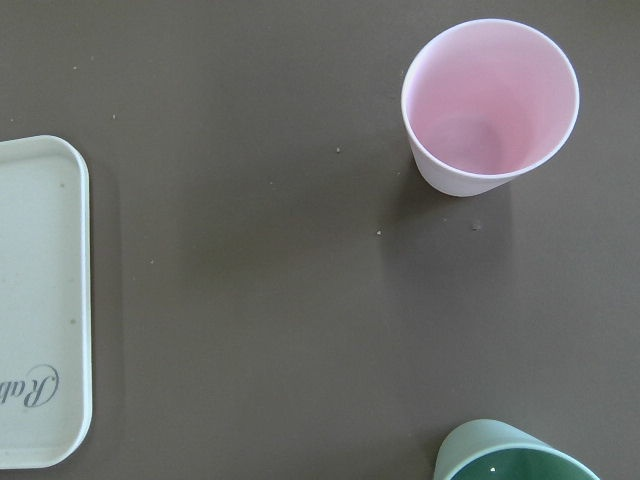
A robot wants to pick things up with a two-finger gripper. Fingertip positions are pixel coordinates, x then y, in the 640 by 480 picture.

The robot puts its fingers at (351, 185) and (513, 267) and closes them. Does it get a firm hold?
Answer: No

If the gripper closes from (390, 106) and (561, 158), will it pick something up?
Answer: Yes

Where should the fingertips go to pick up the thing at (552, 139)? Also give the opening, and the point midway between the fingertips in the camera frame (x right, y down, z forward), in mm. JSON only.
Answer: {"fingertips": [[395, 91], [563, 155]], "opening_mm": 90, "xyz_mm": [80, -60, 237]}

